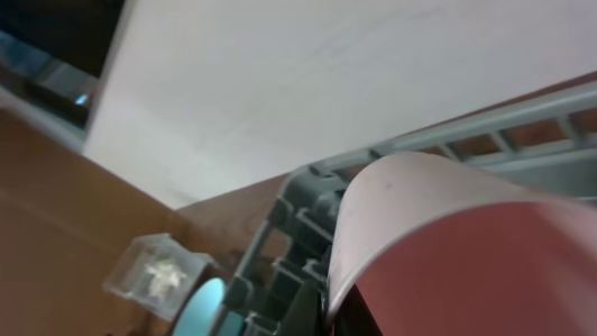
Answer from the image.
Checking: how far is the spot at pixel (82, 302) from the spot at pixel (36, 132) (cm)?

56.0 cm

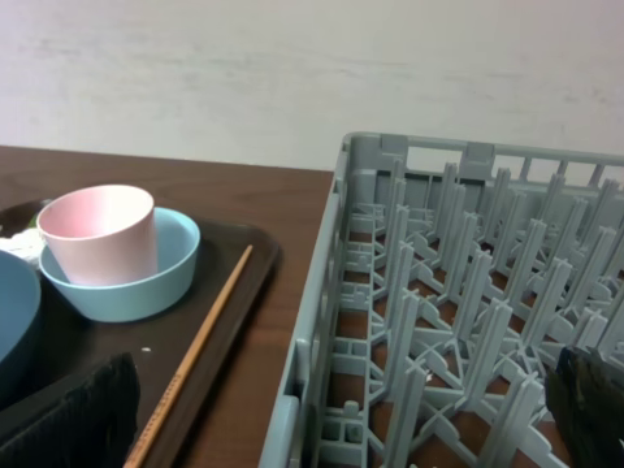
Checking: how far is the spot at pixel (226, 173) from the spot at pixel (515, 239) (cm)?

37.9 cm

